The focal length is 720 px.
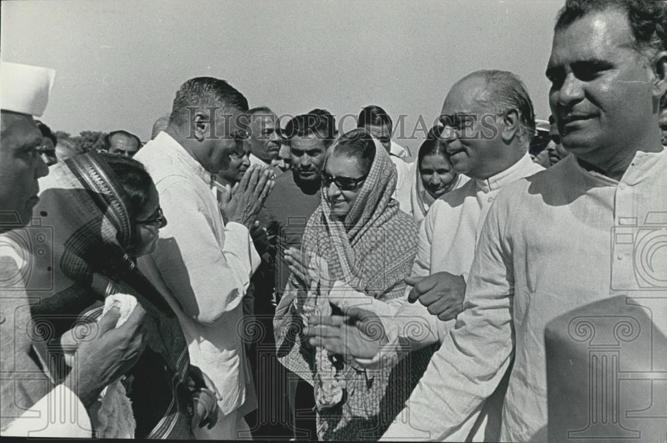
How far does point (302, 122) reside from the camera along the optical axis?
2.89 metres

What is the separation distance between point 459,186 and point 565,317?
64cm

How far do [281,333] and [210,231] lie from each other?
0.50 m

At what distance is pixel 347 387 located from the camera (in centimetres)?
287

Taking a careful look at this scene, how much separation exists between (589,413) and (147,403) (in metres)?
1.73

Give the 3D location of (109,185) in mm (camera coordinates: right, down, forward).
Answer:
(-902, -146, 2896)

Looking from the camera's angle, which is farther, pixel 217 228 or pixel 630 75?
pixel 217 228

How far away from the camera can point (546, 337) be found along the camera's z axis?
2584mm

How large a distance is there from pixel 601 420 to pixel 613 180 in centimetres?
89

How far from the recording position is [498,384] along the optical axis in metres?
2.70

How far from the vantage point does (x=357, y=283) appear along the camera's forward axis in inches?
112

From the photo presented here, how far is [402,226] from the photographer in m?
2.84

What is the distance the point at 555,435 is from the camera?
2.62 meters

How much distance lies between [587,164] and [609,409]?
2.98 ft

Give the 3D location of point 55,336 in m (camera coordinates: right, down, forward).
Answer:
(-1.14, 0.47, 2.95)

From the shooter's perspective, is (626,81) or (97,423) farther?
(97,423)

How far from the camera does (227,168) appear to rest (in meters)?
2.95

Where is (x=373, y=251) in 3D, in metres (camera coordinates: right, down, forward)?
(0.16, 0.12, 2.82)

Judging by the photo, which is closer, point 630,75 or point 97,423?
point 630,75

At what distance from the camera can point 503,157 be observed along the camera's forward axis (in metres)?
2.77

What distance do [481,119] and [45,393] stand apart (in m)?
2.08
